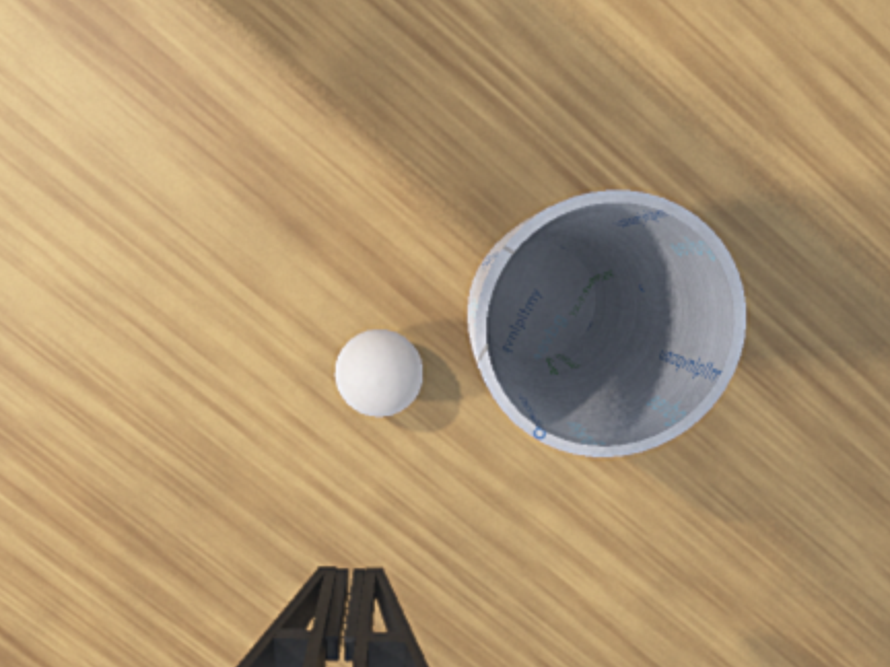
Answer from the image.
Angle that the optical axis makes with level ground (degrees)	83°
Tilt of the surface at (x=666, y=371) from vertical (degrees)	2°
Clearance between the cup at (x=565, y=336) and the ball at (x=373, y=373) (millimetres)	27 millimetres
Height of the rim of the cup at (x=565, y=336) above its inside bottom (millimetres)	116 millimetres
